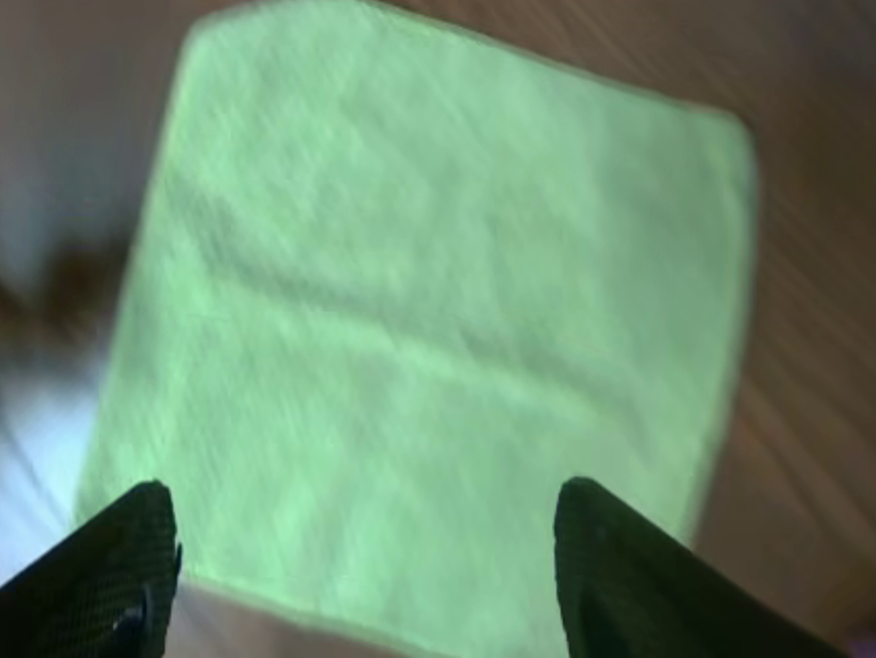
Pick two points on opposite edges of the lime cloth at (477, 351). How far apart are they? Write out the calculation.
True span ≈ 31.2 cm
Opposite edges: (135, 248), (725, 426)
Span in pixels = √((725 − 135)² + (426 − 248)²) = 616 px
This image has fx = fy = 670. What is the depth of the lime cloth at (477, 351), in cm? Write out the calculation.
Distance from the camera = focal length × true span / span in pixels = 670 × 31.2 / 616 = 33.9 cm
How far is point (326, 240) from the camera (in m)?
0.33
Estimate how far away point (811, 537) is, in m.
0.34
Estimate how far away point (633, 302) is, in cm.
33.4
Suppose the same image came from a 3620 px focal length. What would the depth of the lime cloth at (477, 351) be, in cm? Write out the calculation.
Distance from the camera = focal length × true span / span in pixels = 3620 × 31.2 / 616 = 183.4 cm
